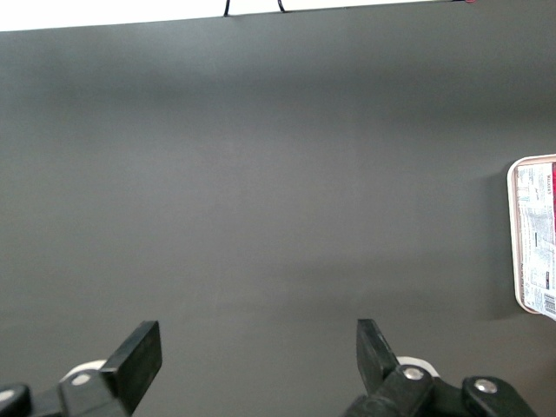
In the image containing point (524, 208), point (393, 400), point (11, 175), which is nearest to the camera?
point (393, 400)

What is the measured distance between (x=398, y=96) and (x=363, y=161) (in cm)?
12.0

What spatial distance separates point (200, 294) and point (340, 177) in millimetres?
315

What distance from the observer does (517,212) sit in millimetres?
554

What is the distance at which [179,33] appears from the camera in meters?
0.56

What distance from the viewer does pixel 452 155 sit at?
56.4cm

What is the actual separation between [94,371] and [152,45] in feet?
1.93

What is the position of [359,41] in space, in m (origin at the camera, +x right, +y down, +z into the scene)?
(0.131, -0.286, 0.558)

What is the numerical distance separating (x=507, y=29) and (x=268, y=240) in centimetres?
52.7

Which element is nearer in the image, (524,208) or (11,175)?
(524,208)

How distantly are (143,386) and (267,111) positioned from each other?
50.2cm

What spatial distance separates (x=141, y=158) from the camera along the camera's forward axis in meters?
0.57

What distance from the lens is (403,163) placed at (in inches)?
22.35

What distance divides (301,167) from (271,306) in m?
0.25

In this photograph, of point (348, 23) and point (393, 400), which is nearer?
point (393, 400)

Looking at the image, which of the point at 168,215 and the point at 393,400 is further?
the point at 168,215

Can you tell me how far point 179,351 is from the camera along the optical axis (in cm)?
59.7

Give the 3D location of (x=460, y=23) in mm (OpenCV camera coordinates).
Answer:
(299, -315, 554)

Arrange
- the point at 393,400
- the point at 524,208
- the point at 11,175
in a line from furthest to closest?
the point at 11,175, the point at 524,208, the point at 393,400

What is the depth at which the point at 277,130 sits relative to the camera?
0.57 m

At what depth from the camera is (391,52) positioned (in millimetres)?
557

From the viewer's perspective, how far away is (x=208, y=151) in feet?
1.88

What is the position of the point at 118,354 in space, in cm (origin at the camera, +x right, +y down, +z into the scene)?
(-5.5, 4.7, 11.3)
